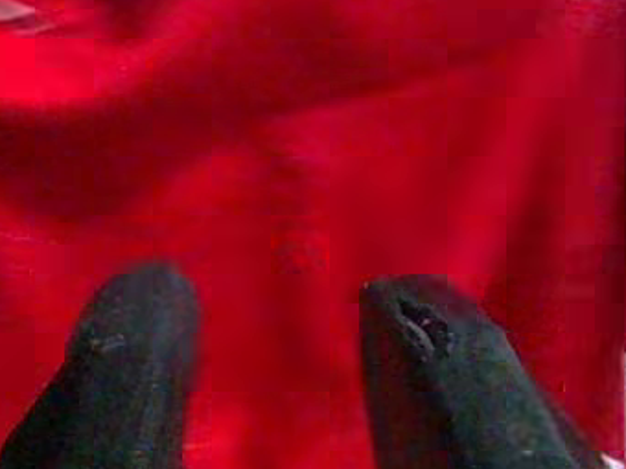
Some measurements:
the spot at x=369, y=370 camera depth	9.3 cm
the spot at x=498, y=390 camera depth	7.0 cm
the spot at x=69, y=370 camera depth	7.1 cm
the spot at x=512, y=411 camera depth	6.8 cm
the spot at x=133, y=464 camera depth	6.0 cm
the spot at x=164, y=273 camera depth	9.4 cm
